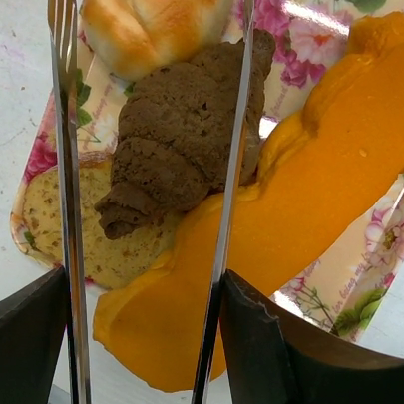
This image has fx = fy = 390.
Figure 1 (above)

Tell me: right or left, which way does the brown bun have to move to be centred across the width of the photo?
right

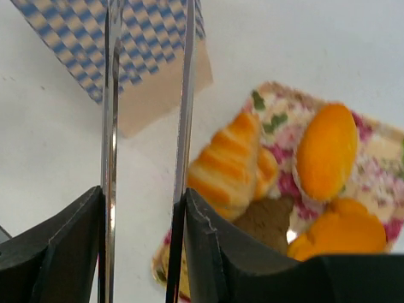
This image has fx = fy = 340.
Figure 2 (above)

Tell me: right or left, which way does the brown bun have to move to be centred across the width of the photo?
left

